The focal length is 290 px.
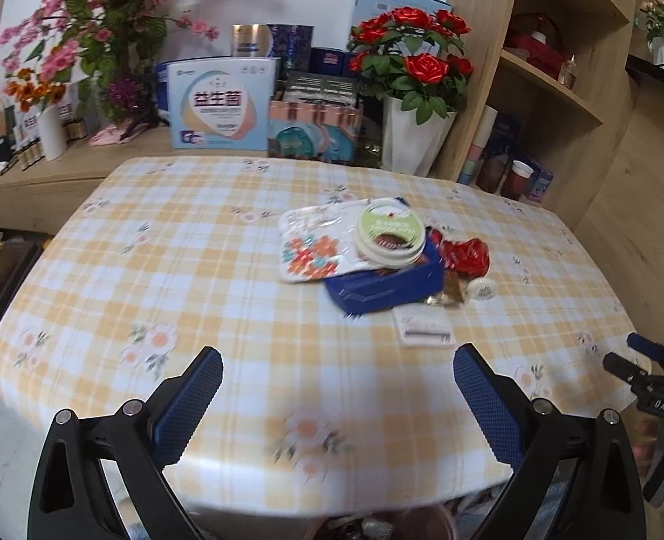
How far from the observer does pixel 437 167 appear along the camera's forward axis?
67.6cm

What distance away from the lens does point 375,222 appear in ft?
1.065

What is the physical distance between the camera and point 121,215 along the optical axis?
37.9 cm

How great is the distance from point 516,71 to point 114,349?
38.73 inches

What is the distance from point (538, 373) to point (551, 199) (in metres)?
0.702

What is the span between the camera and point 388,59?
433 millimetres

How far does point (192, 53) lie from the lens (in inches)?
25.99

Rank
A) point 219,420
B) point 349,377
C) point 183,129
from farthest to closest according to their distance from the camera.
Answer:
point 183,129 → point 349,377 → point 219,420

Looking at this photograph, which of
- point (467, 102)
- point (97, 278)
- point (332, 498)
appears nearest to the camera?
point (332, 498)

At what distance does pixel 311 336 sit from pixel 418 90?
49.5cm

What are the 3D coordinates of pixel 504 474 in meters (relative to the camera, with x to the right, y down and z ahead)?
(0.182, 0.219, 0.204)

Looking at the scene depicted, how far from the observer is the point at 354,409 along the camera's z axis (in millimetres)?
242

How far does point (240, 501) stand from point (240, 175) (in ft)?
1.660

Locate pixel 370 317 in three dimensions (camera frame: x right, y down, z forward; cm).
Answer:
(4.4, 5.4, 32.1)

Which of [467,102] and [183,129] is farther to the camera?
[183,129]

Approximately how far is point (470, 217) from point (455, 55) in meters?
0.378

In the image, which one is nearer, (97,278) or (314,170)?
(97,278)

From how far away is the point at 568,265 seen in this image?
0.482 m

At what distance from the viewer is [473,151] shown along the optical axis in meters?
0.601

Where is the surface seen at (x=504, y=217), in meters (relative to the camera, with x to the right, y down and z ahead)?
(0.395, -0.119, 0.563)

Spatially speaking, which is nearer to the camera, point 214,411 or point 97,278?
point 214,411

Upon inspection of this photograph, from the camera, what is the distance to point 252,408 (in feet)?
0.750

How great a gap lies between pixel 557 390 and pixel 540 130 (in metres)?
0.882
